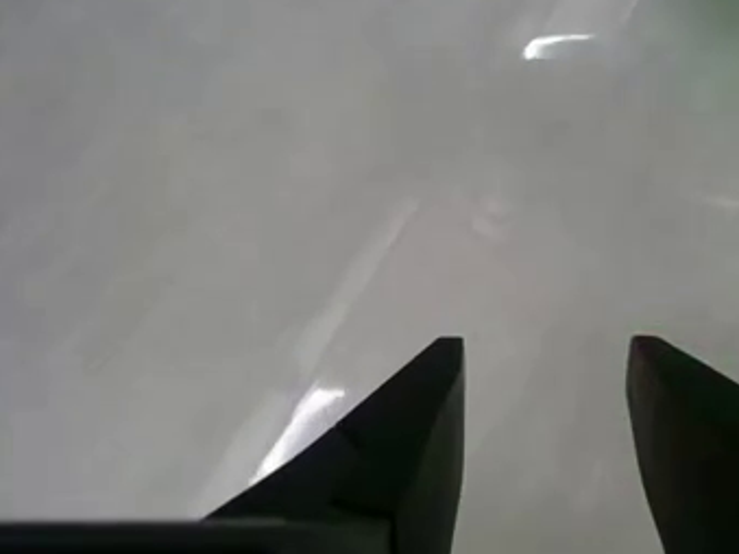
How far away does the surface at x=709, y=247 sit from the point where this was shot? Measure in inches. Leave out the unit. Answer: 12.3
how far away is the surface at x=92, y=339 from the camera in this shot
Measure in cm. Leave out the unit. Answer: 30.3
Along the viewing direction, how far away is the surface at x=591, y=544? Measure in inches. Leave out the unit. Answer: 10.9
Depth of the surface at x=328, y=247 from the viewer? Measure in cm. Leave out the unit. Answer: 31.4
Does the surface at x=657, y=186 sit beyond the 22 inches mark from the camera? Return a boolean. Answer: False
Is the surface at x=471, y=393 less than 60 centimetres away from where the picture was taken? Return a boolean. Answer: True
